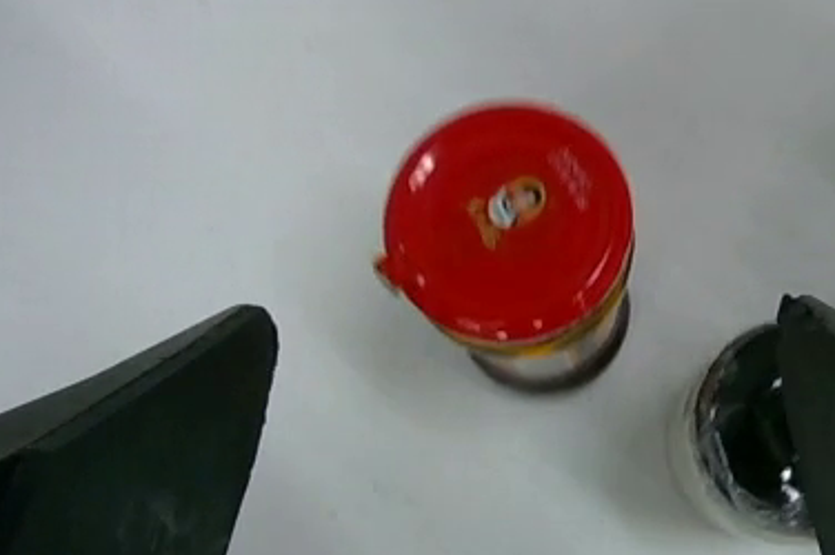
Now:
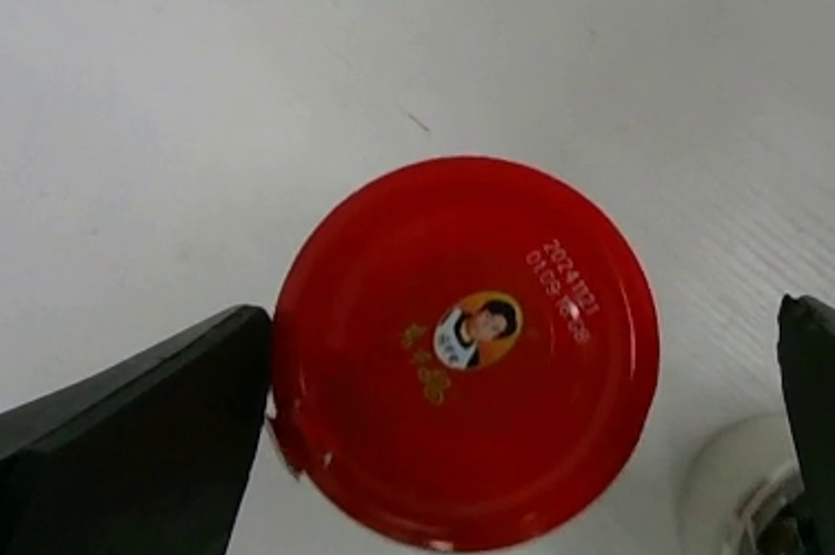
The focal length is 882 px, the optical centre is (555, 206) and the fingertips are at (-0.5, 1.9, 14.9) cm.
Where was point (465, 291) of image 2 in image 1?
[509, 177]
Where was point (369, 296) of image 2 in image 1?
[446, 184]
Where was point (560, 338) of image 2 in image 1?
[570, 206]
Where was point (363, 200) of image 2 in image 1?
[438, 128]
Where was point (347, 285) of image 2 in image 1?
[432, 178]
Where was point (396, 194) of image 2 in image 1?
[461, 123]
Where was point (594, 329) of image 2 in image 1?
[591, 200]
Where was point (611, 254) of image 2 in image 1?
[602, 158]
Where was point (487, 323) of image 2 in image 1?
[522, 197]
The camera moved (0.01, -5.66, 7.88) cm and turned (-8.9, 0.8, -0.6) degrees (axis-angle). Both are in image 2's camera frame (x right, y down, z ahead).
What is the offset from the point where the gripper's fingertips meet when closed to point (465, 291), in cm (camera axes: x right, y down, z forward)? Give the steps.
Match in image 1: (509, 177)
Lens distortion: small
With the camera's turn undone = (509, 177) rotated by (8.9, -0.8, 0.6) degrees = (497, 37)
Disparity in y = 37 − 291 = -254 px
Pixels from centre = 37 − 206 = -169 px
Depth = (focal length × move down − pixels from centre × move ahead) ÷ disparity = (882 × (-5.66) − (-169) × 7.88) ÷ (-254) = (-4992.12 − (-1331.72)) ÷ (-254) = -3660.4 ÷ (-254) = 14.4 cm
Right of the camera = (x − centre x) × depth ÷ focal length = (465 − 555) × 14.4 ÷ 882 = -1.5 cm
Down from the camera = (y − centre y) × depth ÷ focal length = (291 − 206) × 14.4 ÷ 882 = 1.4 cm
Offset = (right, down, depth) − fingertips = (-1.5, 1.4, 14.4) − (-0.5, 1.9, 14.9) = (-1.0, -0.5, -0.5) cm
Would the fingertips close on that exact spot? yes
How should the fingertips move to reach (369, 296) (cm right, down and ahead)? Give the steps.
Match in image 1: (446, 184)
Lens distortion: small
With the camera's turn undone = (446, 184) rotated by (8.9, -0.8, 0.6) degrees = (433, 44)
Disparity in y = 44 − 296 = -252 px
Pixels from centre = 44 − 206 = -162 px
Depth = (focal length × move down − pixels from centre × move ahead) ÷ disparity = (882 × (-5.66) − (-162) × 7.88) ÷ (-252) = (-4992.12 − (-1276.56)) ÷ (-252) = -3715.56 ÷ (-252) = 14.7 cm
Right of the camera = (x − centre x) × depth ÷ focal length = (369 − 555) × 14.7 ÷ 882 = -3.1 cm
Down from the camera = (y − centre y) × depth ÷ focal length = (296 − 206) × 14.7 ÷ 882 = 1.5 cm
Offset = (right, down, depth) − fingertips = (-3.1, 1.5, 14.7) − (-0.5, 1.9, 14.9) = (-2.6, -0.4, -0.2) cm
Would the fingertips close on that exact spot? maybe
